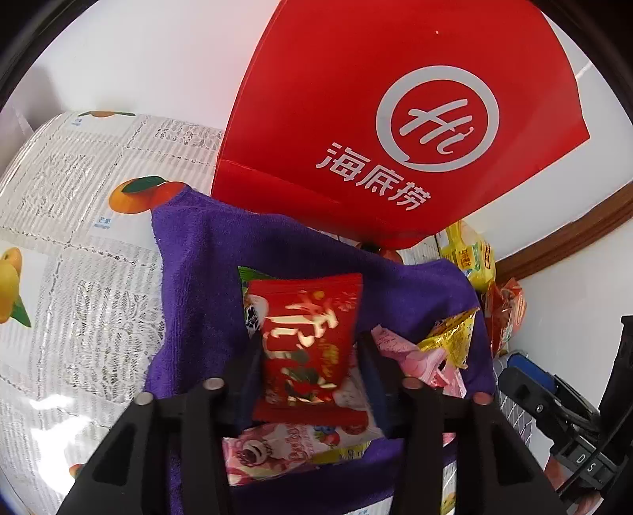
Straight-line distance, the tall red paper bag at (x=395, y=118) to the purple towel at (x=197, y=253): 14 centimeters.
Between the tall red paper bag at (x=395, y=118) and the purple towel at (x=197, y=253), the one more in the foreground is the tall red paper bag.
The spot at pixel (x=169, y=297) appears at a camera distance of 13 centimeters.
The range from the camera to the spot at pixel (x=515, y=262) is 48 centimeters.
